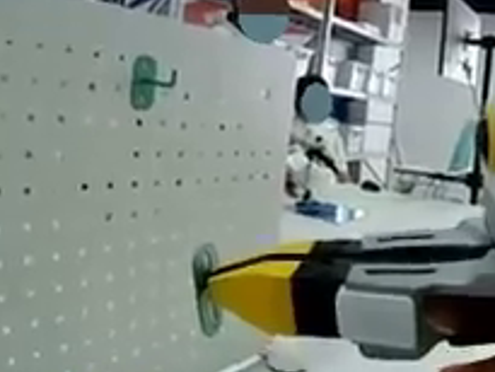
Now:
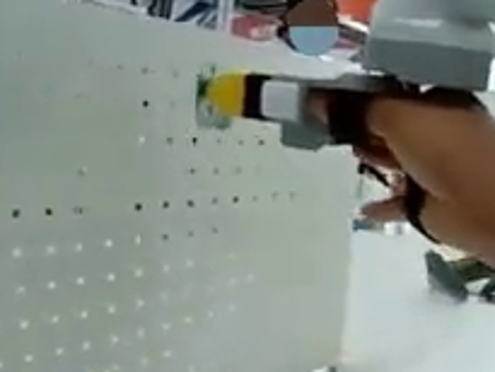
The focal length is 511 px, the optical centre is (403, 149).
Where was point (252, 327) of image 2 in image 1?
[194, 309]
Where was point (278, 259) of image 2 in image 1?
[220, 242]
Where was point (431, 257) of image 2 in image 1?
hidden
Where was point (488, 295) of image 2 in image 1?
hidden
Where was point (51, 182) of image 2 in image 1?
out of view
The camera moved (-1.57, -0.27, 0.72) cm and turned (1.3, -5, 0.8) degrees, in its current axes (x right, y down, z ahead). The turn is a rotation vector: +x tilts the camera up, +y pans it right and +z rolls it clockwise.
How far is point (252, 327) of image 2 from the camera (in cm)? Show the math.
In image 1: (194, 309)
Lens distortion: too large to triangulate
Depth by eye ≈ 46.6 cm
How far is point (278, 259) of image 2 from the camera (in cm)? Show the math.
In image 1: (220, 242)
Lens distortion: too large to triangulate
Depth by eye ≈ 49.5 cm
